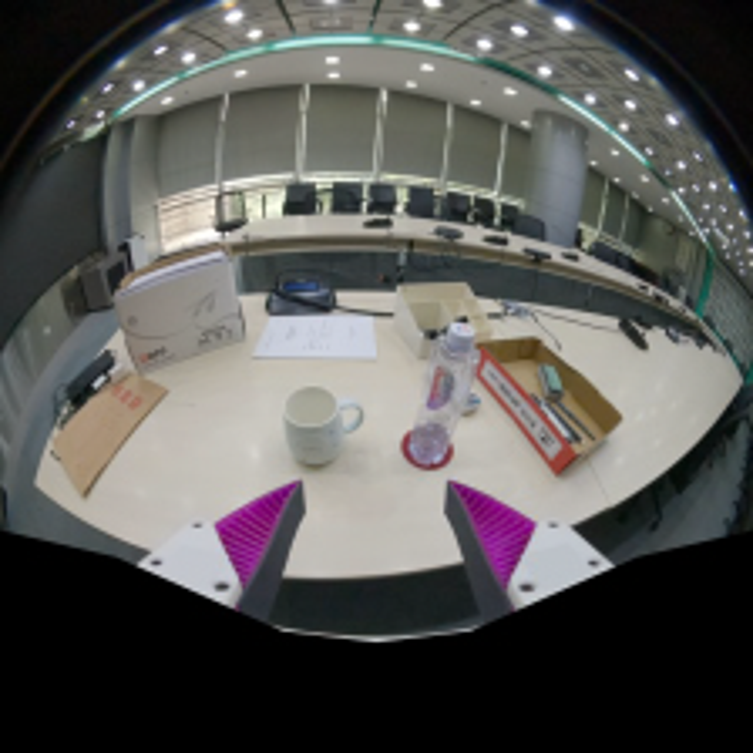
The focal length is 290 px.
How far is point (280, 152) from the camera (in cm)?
360.0
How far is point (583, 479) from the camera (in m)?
0.432
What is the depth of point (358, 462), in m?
0.455
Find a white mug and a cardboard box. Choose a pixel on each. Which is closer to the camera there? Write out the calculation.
White mug: pixel (314, 428), depth ~ 37.9 cm
Cardboard box: pixel (516, 384), depth ~ 53.3 cm
Comparison: 37.9 < 53.3
Answer: white mug
